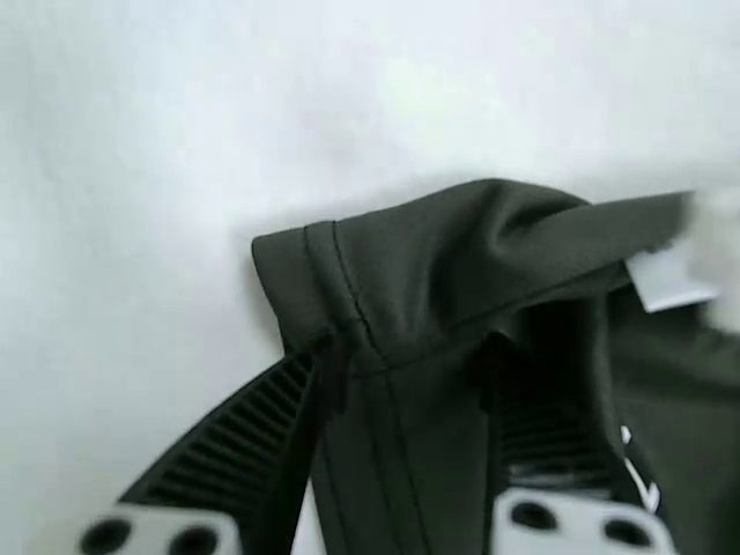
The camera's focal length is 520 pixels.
Determine whether pixel [191, 444] is located at a distance greater than 67 mm from the camera. True or false?
True
How far away does pixel [84, 125] sit from the point where this was shot?
Roughly 129 mm
What depth does the camera see pixel [468, 74] at?
Roughly 124 mm
Depth to pixel [35, 421], please.
Roughly 139 mm
If I'm looking through this camera, how far away is pixel [498, 117]?
Roughly 125 mm
